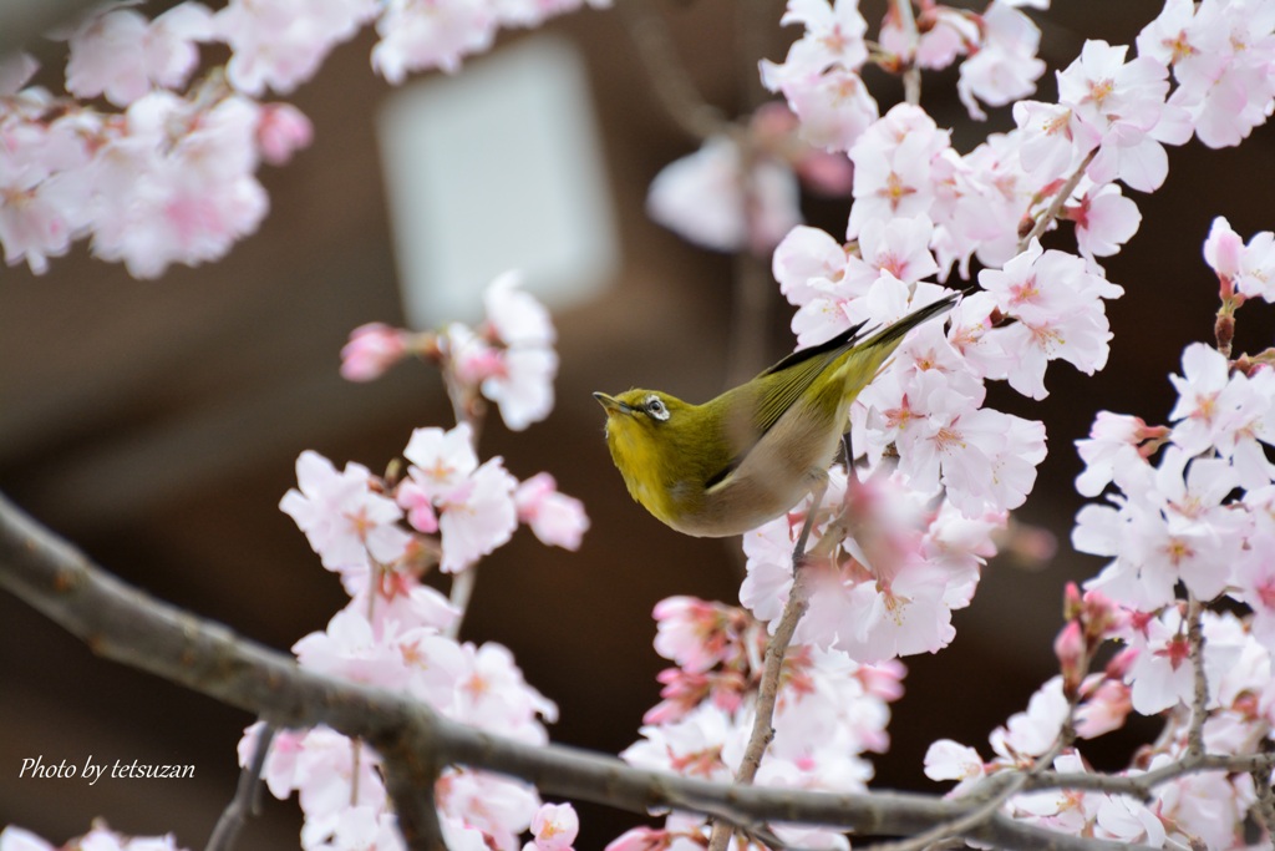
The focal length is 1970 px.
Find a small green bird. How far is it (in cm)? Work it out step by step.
Position in the image: (748, 434)
Endpoints: (629, 492), (960, 294)
Size in pixels = √((960 - 629)² + (492 - 294)²) = 386 px
Real size ≈ 10.0 cm
Distance from the camera = focal length × real size / size in pixels = 1970 × 10.0 / 386 = 51.0 cm
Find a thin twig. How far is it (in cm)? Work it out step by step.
Position in the image: (1199, 679)
Endpoints: (1192, 593), (1198, 758)
Size in pixels = √((1198 - 1192)² + (758 - 593)²) = 165 px
Real size ≈ 3.8 cm
Distance from the camera = focal length × real size / size in pixels = 1970 × 3.8 / 165 = 45.4 cm
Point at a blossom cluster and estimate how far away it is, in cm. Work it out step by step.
Position in the image: (476, 354)
Endpoints: (340, 351), (558, 359)
Size in pixels = √((558 - 340)² + (359 - 351)²) = 218 px
Real size ≈ 6.9 cm
Distance from the camera = focal length × real size / size in pixels = 1970 × 6.9 / 218 = 62.4 cm
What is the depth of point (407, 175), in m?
0.928
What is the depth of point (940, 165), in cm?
49.7
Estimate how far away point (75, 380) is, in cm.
91.0
